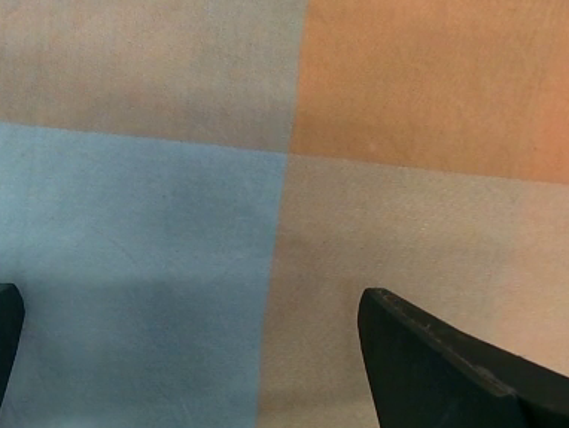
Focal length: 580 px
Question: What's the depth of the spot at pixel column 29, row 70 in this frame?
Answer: 13.4 centimetres.

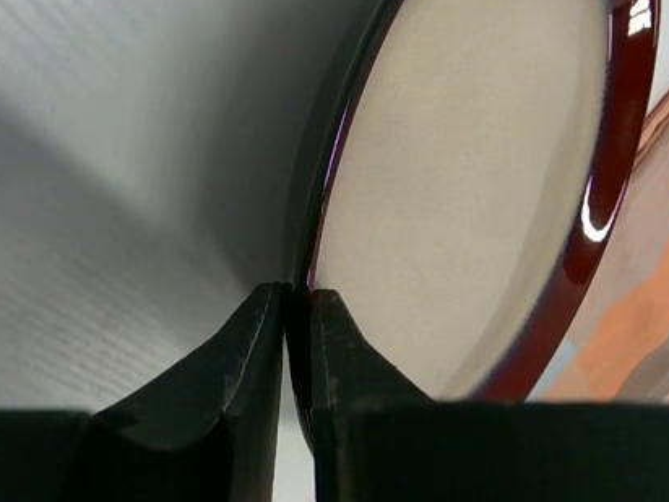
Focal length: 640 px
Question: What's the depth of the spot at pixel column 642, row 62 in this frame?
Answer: 24.8 centimetres.

